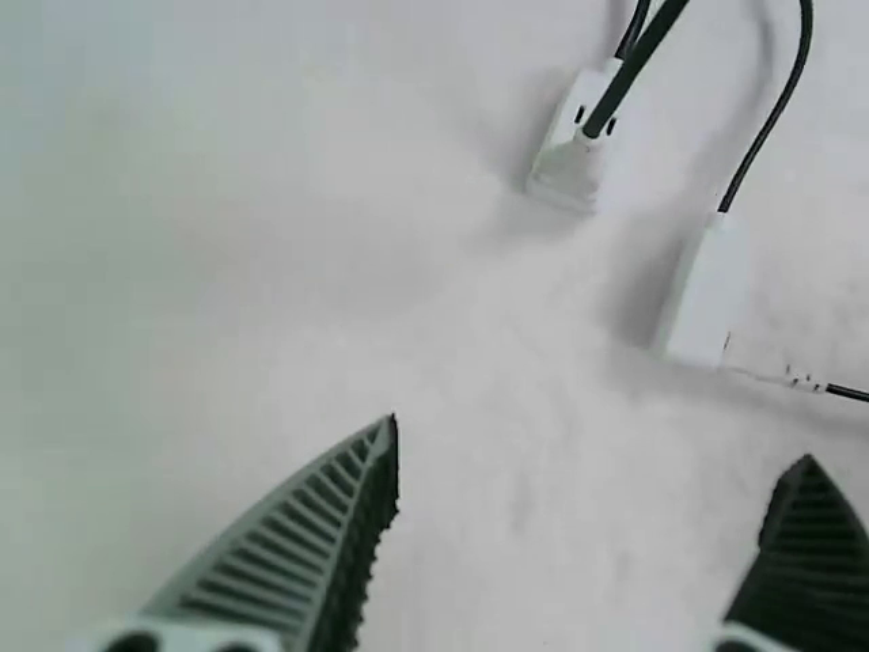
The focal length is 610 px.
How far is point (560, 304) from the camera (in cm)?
24.7
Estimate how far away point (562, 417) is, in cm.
25.1
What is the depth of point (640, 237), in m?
0.24
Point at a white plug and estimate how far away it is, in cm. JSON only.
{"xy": [568, 169], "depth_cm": 20.4}
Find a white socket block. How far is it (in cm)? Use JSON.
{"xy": [710, 285], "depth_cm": 23.7}
